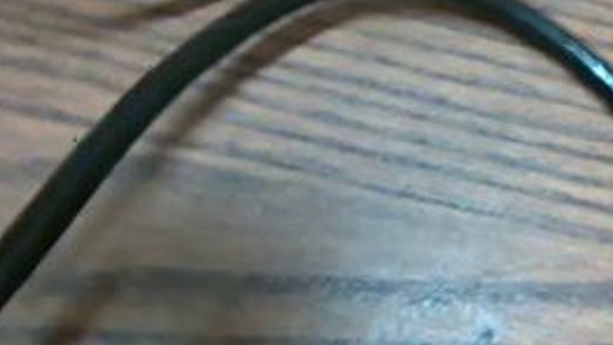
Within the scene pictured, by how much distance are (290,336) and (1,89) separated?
63mm

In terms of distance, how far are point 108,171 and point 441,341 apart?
6.3 cm

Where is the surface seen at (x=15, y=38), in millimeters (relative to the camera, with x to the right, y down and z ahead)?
(-48, -22, 136)

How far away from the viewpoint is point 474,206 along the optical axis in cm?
13.2

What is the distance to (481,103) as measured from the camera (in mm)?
137

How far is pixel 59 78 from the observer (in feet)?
0.440

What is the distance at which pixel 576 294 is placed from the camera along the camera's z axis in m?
0.129

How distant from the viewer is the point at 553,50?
140 millimetres

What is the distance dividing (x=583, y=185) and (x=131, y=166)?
0.080m

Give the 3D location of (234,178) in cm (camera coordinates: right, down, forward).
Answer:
(-1.2, 0.1, 13.2)

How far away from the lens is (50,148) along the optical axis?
13.1 cm

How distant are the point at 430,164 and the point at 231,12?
43 mm

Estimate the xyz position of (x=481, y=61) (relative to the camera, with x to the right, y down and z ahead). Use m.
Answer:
(0.032, -0.020, 0.139)

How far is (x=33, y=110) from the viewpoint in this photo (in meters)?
0.133

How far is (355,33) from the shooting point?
0.139 metres

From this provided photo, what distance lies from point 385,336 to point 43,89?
71 millimetres

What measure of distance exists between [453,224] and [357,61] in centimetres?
3.4

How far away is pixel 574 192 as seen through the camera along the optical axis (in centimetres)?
13.4
